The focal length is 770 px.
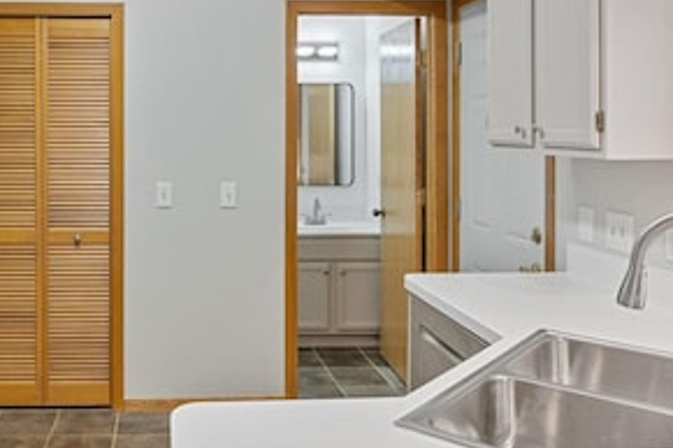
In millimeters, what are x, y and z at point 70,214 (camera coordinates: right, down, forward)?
(-1319, -39, 3709)

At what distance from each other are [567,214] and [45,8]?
2485 mm

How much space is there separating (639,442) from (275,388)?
2445 millimetres

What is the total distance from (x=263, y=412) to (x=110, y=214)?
2420 millimetres

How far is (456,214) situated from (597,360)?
2085 millimetres

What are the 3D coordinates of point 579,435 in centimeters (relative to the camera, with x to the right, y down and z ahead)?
(49, 44, 184)

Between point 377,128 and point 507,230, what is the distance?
200 cm

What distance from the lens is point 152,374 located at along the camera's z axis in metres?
3.88

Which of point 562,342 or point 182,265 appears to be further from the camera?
point 182,265

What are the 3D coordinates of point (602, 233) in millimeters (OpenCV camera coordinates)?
(841, 15, 2774)

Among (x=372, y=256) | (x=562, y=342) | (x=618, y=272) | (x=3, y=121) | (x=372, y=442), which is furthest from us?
(x=372, y=256)

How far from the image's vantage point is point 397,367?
15.1 ft

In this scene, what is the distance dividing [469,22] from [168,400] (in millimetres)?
2375

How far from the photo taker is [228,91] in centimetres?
380

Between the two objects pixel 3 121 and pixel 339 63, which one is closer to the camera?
pixel 3 121

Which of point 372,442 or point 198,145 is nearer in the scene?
point 372,442

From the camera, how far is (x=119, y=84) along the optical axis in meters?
3.65

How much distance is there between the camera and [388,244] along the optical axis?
4748 mm

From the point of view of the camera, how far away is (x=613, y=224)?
270 centimetres

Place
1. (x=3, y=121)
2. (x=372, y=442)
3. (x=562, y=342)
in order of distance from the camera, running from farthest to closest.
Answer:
(x=3, y=121)
(x=562, y=342)
(x=372, y=442)

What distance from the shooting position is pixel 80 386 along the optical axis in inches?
150

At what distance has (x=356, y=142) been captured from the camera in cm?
546

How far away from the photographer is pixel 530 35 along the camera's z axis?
102 inches
